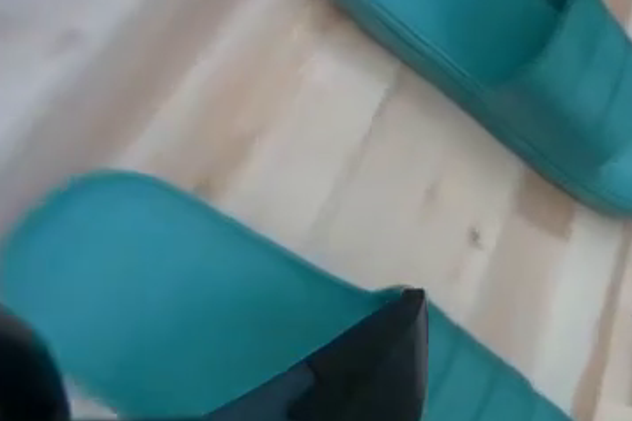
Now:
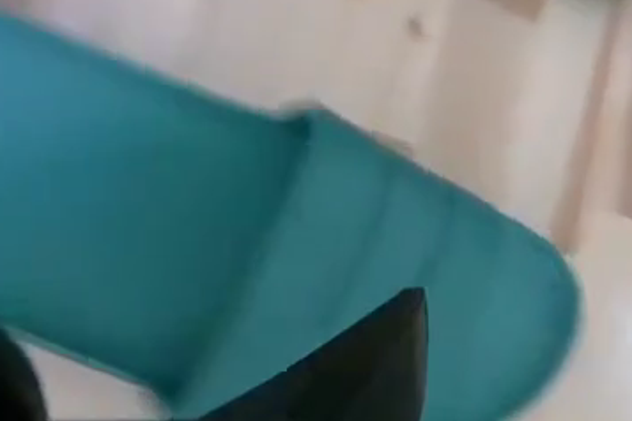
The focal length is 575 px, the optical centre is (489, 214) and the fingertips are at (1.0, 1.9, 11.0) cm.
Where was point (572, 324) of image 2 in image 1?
out of view
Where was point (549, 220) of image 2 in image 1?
[572, 405]
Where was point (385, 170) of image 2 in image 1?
[452, 341]
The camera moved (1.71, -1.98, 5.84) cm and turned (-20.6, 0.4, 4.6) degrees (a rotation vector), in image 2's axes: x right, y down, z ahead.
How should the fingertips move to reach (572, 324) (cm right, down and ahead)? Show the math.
Same point in image 1: out of view, so can't triangulate
Estimated depth ≈ 23.5 cm
Right of the camera = (x - centre x) · depth / focal length = (572 - 489) · 23.5 / 575 = 3.4 cm
Down from the camera = (y - centre y) · depth / focal length = (324 - 214) · 23.5 / 575 = 4.5 cm
From the fingertips = (right, down, depth) - fingertips = (3.4, 4.5, 23.5) - (1.0, 1.9, 11.0) = (2.4, 2.6, 12.5) cm
Is that point where the fingertips would close? no
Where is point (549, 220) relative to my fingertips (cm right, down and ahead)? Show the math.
Same point in image 1: (572, 405)
Lens distortion: small
Without the rotation = (572, 405) rotated by (20.6, -0.4, -4.6) degrees = (570, 185)
Shift in y = 185 - 220 = -35 px
Pixels from centre = 185 - 214 = -29 px
Depth = (focal length · move down - pixels from centre · move ahead) / shift = (575 · (-1.98) - (-29) · 5.84) / (-35) = (-1138.5 - (-169.36)) / (-35) = -969.14 / (-35) = 27.7 cm
Right of the camera = (x - centre x) · depth / focal length = (549 - 489) · 27.7 / 575 = 2.9 cm
Down from the camera = (y - centre y) · depth / focal length = (220 - 214) · 27.7 / 575 = 0.3 cm
From the fingertips = (right, down, depth) - fingertips = (2.9, 0.3, 27.7) - (1.0, 1.9, 11.0) = (1.9, -1.6, 16.7) cm
Is that point where the fingertips would close? no
